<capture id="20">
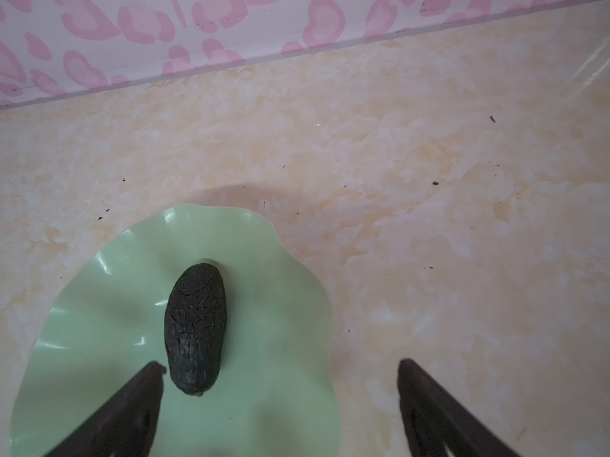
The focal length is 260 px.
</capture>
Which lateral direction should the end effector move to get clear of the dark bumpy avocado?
right
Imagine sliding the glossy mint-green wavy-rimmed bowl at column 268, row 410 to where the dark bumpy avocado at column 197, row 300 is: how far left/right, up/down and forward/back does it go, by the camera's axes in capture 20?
left by 2.2 inches / up by 3.0 inches / forward by 0.2 inches
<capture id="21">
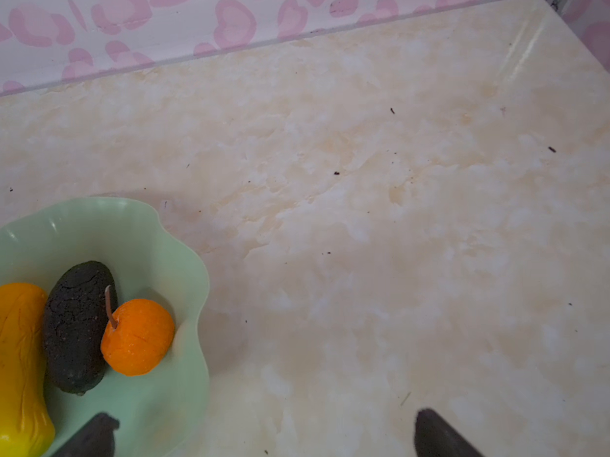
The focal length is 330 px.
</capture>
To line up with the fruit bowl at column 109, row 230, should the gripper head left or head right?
left
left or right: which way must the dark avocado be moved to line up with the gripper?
right
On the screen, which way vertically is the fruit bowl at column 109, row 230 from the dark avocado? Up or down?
up
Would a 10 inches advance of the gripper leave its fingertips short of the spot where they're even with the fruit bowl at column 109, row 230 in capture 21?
no
